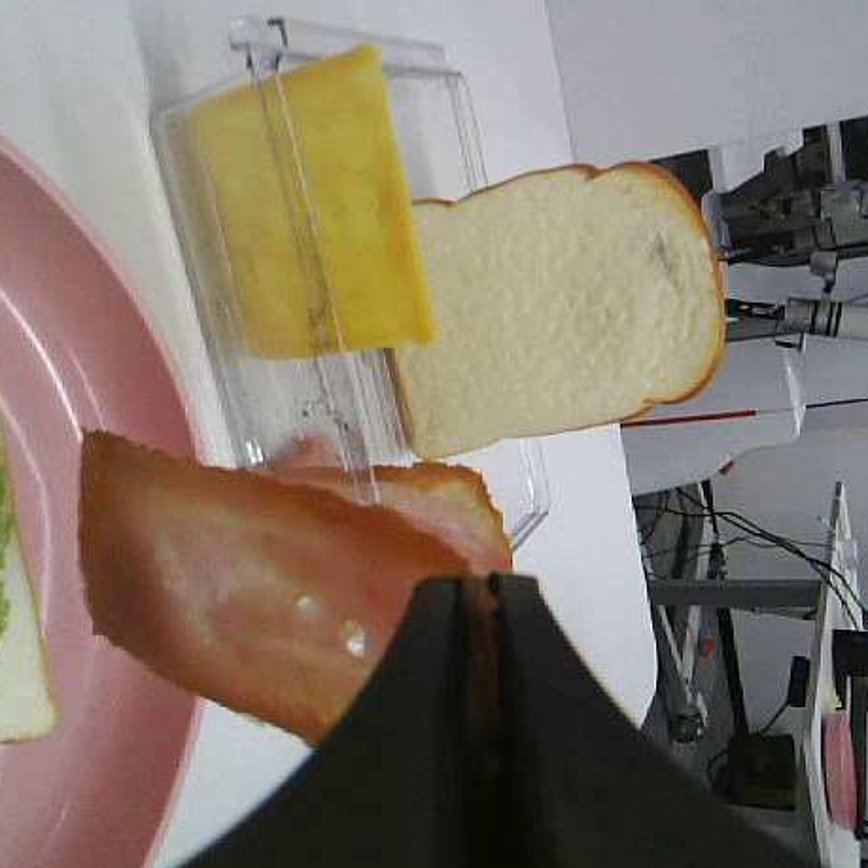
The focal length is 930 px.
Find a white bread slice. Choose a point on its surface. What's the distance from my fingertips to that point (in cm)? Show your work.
Where the fingertips would meet: pixel (468, 642), depth ~ 12.1 cm
White bread slice: pixel (572, 277), depth ~ 35.5 cm
Forward = object depth - fingertip depth = 35.5 - 12.1 = 23.4 cm
Right of the fingertips ~ 3.9 cm
Down from the fingertips ~ -7.8 cm
Distance = sqrt(forward**2 + right**2 + down**2) = sqrt(23.4**2 + 3.9**2 + (-7.8)**2) = 25.0 cm
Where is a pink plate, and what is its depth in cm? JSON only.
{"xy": [59, 812], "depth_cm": 21.5}
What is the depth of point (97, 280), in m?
0.219
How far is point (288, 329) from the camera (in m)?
0.281
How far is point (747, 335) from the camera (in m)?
1.732
